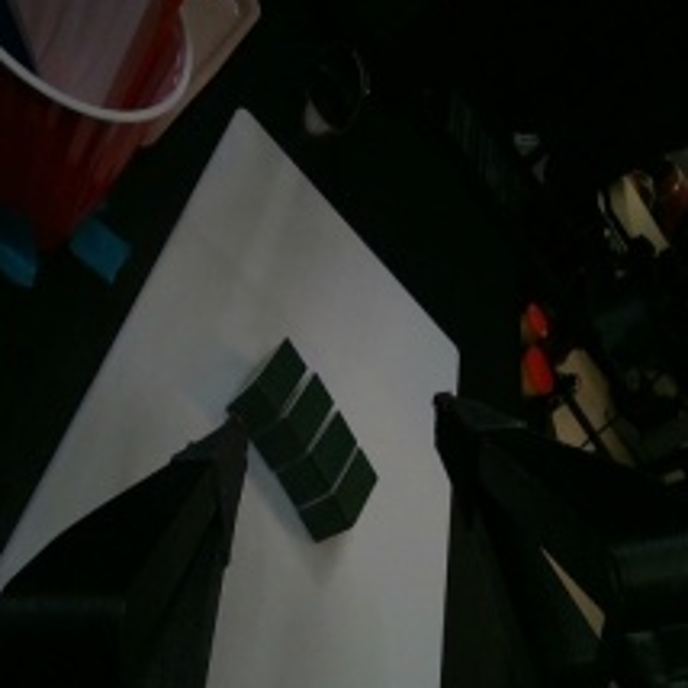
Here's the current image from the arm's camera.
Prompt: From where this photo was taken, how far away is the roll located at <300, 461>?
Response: 31 cm.

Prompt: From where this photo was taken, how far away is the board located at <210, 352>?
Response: 32 cm.

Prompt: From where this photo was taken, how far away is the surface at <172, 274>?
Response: 32 cm.

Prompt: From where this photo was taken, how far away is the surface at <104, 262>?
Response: 29 cm.

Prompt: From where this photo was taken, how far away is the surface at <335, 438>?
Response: 32 cm.

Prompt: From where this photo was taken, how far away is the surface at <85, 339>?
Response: 27 cm.

